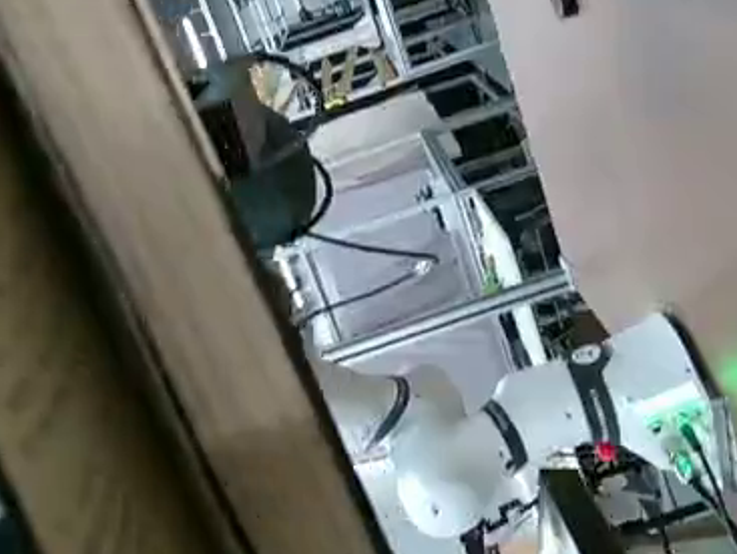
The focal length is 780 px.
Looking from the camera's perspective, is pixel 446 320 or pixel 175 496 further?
pixel 446 320

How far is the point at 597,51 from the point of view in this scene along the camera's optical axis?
35.44 inches

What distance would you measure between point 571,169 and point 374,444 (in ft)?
1.93

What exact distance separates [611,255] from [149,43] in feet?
3.86

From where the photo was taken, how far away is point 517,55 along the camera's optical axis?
135.0 cm

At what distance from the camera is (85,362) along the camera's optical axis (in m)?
0.12

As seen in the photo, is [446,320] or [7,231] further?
[446,320]

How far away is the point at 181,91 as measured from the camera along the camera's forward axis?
0.345 ft

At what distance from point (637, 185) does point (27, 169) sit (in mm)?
912

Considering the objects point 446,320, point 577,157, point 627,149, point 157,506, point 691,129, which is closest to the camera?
point 157,506

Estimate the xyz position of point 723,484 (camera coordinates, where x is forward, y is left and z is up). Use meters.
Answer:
(0.979, -0.433, -0.251)

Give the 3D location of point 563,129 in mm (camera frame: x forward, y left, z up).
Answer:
(1215, -307, 234)

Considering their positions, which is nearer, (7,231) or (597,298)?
(7,231)

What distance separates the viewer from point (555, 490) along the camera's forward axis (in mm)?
132

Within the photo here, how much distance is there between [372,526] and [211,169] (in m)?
0.06

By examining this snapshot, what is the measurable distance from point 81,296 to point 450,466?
2.703 feet

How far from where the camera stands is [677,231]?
0.86 metres

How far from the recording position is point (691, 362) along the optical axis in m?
0.95

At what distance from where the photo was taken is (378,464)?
0.96 m

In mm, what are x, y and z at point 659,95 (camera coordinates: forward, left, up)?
(760, -289, 181)

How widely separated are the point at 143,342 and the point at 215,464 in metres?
0.02

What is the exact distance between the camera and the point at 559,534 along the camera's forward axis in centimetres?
12.1

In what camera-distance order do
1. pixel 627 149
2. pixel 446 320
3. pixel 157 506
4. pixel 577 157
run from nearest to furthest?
pixel 157 506
pixel 627 149
pixel 577 157
pixel 446 320
